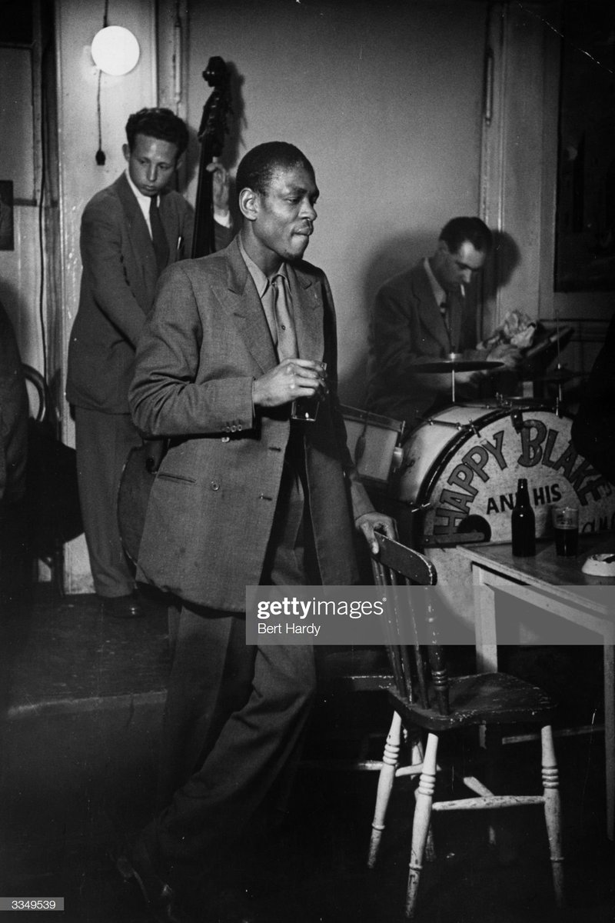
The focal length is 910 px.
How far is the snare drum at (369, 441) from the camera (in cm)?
355.7
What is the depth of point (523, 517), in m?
2.906
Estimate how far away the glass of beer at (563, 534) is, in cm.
281.2
